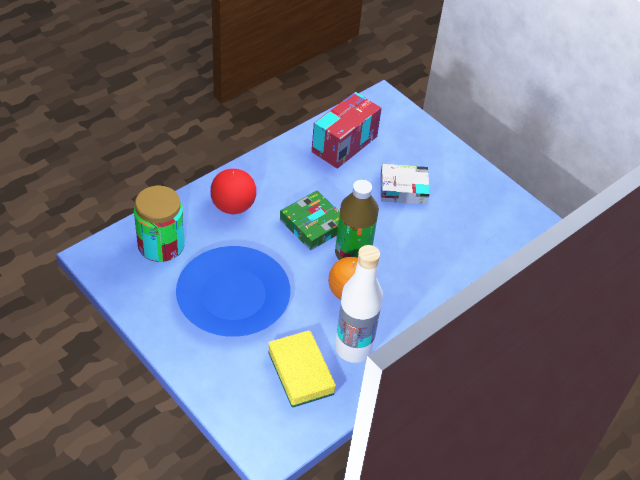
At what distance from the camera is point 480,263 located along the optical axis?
1681 millimetres

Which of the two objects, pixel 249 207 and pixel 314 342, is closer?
pixel 314 342

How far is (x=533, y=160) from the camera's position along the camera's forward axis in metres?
1.98

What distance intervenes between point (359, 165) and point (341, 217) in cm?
24.7

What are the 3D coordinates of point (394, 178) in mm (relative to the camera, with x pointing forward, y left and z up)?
(1759, -133, 110)

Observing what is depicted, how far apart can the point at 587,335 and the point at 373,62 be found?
2.24 meters

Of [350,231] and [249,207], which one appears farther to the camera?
[249,207]

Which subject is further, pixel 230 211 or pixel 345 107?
pixel 345 107

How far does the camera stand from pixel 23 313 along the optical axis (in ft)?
8.73

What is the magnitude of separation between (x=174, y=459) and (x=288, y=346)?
102.1 cm

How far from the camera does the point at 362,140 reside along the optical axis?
182.3cm

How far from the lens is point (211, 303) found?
1584 millimetres

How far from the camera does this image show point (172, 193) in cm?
158.7

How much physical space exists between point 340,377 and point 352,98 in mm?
565

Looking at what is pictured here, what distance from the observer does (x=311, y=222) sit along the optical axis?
5.514ft

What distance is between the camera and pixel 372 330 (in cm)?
148.1

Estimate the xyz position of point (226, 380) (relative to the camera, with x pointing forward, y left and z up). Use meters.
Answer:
(1.497, 0.142, -0.214)

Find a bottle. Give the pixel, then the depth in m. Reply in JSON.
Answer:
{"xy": [360, 309], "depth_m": 1.428}
